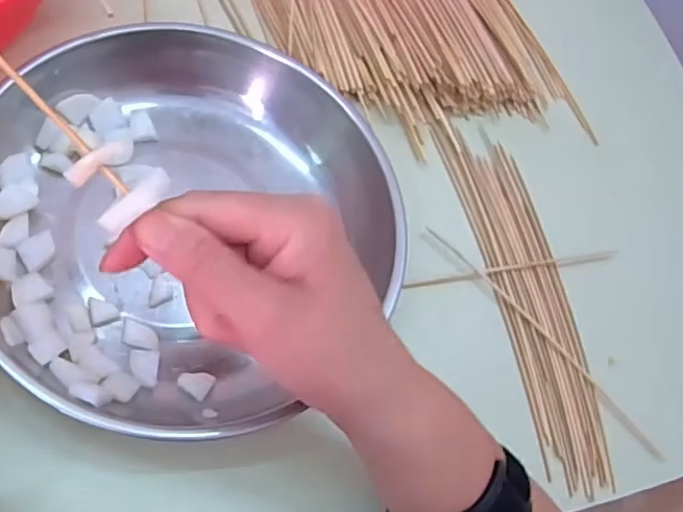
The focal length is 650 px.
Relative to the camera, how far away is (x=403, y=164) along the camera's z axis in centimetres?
43.3

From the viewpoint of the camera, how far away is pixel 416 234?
0.412 metres

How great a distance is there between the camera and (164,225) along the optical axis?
0.727 feet

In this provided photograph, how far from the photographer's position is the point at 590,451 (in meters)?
0.393

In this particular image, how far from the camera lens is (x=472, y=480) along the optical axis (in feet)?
0.867

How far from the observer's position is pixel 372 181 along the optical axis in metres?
0.370

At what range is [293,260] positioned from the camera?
230 millimetres

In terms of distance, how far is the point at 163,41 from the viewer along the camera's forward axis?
0.365m

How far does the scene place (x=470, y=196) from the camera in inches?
17.30
